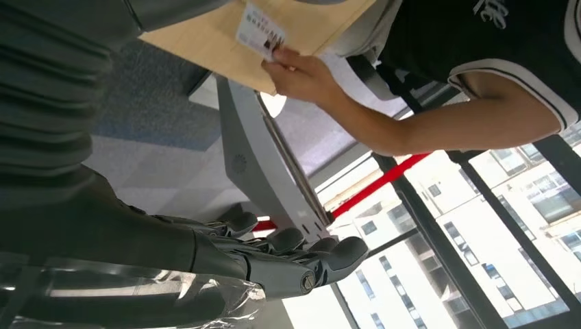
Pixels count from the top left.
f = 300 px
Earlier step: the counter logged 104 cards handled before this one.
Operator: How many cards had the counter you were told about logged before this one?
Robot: The counter had logged 104 cards.
Operator: For the spot @ (206,44) and the spot at pixel (172,212), which is farther from the camera?
Robot: the spot at pixel (172,212)
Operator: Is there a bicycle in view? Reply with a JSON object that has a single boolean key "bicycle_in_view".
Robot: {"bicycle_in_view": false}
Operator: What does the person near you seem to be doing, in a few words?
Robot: Handling a small printed card
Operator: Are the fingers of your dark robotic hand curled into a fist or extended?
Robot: The fingers are extended rather than curled into a fist.
Operator: How far would I have to move to get from the spot @ (206,44) to the spot at pixel (172,212) in a straight line?
Robot: 269 cm
